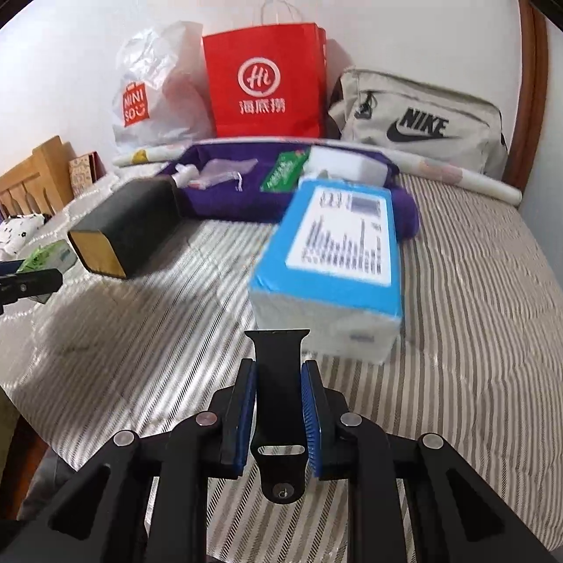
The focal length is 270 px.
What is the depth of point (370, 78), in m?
0.357
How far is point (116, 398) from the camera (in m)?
0.166
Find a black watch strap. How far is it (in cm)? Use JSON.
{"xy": [280, 386], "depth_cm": 12.0}
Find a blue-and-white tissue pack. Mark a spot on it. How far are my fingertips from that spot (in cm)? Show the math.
Where the fingertips would meet: pixel (281, 373), depth: about 12.9 cm
Blue-and-white tissue pack: pixel (339, 250), depth: about 16.7 cm
Forward = object depth - fingertip depth = 16.7 - 12.9 = 3.8 cm
Right of the fingertips: about 3.7 cm
Down from the fingertips: about -6.7 cm
Total distance = sqrt(forward^2 + right^2 + down^2) = sqrt(3.8^2 + 3.7^2 + (-6.7)^2) = 8.5 cm
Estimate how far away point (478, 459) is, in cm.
12.1
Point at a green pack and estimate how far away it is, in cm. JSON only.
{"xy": [50, 257], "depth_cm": 15.8}
